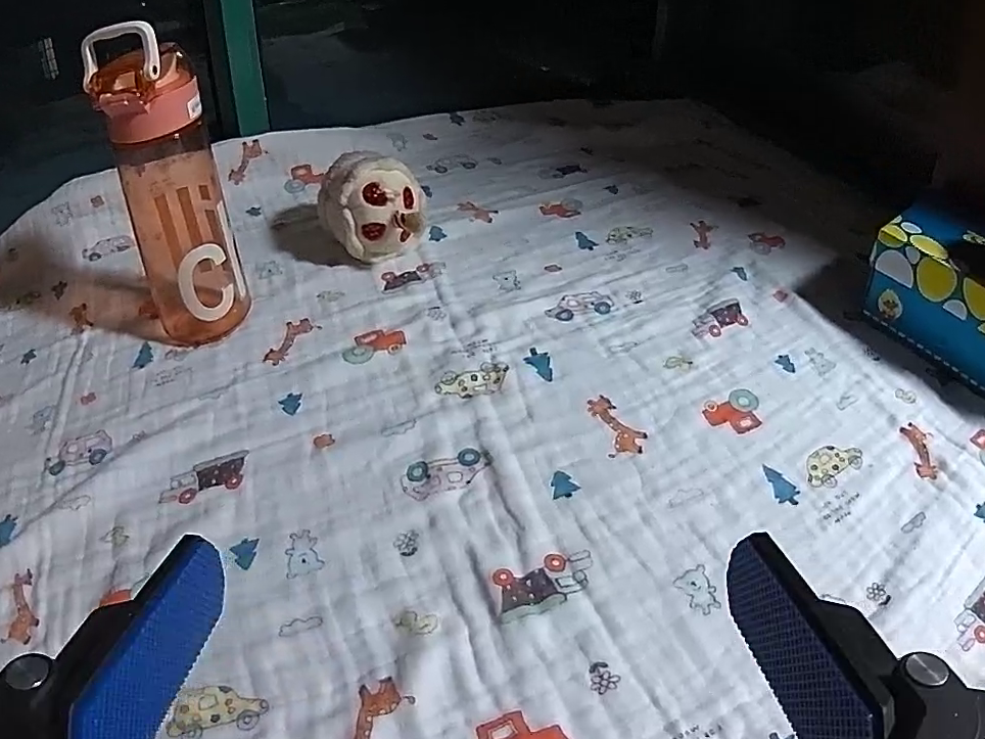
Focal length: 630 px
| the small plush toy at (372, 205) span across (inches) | 3.2 |
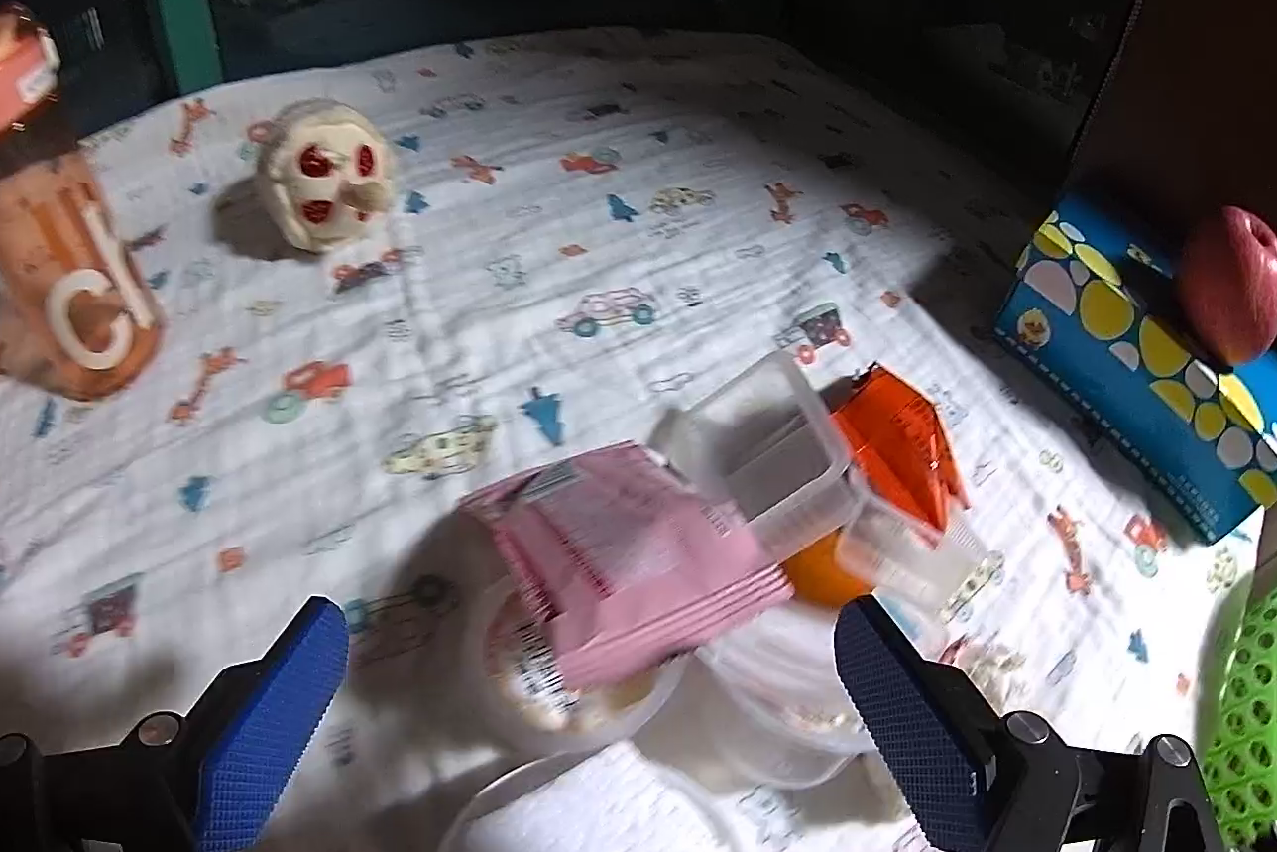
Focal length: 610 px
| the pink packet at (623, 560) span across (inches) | 2.1 |
